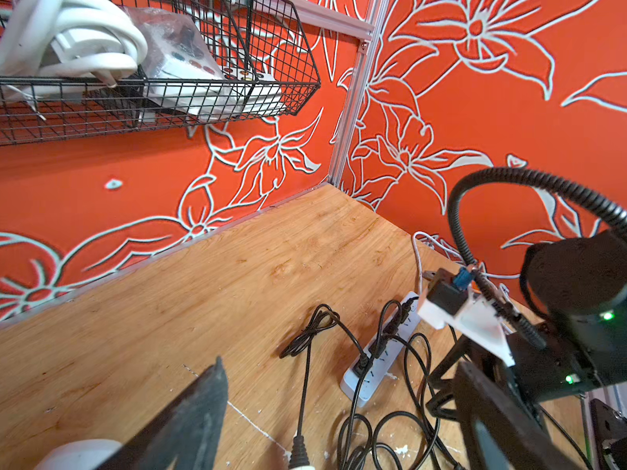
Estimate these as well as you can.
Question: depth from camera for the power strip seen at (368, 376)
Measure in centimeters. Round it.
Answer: 39

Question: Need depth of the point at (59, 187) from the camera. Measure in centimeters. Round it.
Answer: 37

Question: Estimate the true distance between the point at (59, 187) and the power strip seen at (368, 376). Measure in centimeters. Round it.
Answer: 48

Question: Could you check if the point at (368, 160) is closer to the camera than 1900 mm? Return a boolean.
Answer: true

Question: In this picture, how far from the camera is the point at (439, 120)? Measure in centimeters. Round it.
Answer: 63

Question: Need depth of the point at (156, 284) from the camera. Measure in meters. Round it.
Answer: 0.45

